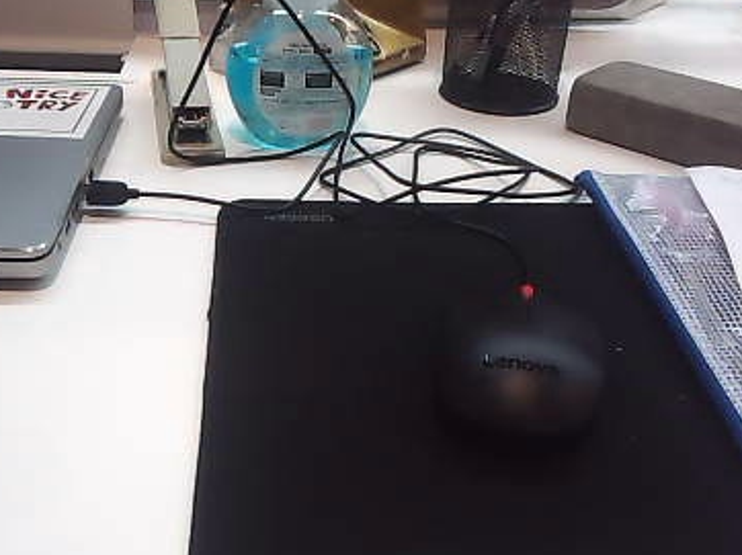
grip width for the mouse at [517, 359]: 60 mm
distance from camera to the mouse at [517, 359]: 332 mm
